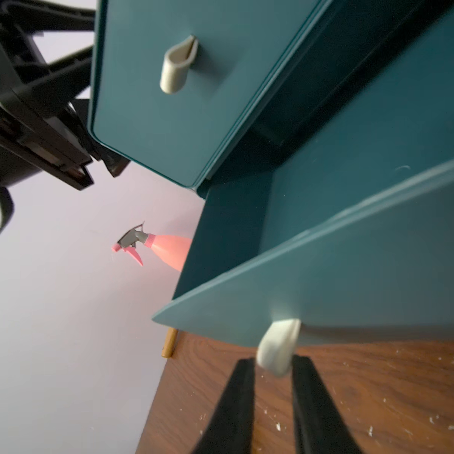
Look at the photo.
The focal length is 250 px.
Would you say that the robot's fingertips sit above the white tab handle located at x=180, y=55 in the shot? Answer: no
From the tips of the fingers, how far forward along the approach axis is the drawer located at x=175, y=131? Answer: 0.100 meters
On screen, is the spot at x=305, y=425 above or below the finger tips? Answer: below
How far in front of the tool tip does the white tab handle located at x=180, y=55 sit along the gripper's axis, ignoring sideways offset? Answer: 0.068 meters
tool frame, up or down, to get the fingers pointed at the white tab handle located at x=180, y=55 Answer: up
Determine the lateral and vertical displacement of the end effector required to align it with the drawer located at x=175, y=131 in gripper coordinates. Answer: 0.052 meters to the left, 0.068 meters up
